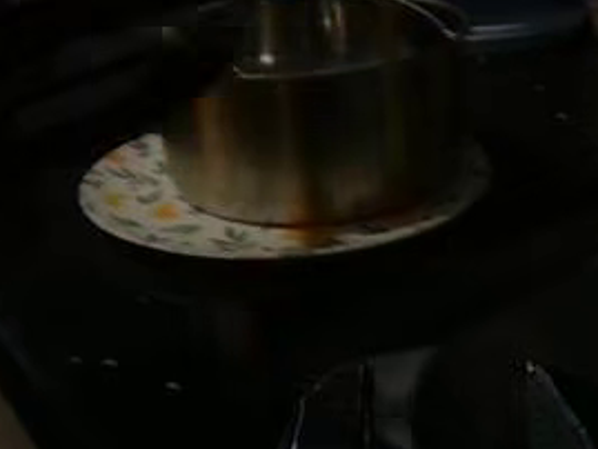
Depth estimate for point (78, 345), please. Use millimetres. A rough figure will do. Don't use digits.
three hundred twenty-nine millimetres
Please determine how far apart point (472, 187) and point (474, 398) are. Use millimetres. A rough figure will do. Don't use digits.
ninety-four millimetres
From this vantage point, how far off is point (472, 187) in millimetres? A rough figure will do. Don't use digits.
three hundred ninety-six millimetres
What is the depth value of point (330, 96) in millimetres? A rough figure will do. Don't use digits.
three hundred fifty-eight millimetres
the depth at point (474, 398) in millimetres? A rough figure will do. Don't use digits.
three hundred eighty-six millimetres
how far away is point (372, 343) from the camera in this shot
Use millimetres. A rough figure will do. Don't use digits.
three hundred fifty-six millimetres
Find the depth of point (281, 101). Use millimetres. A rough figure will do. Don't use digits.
three hundred fifty-nine millimetres
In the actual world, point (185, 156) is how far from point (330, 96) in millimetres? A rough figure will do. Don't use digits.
seventy-seven millimetres
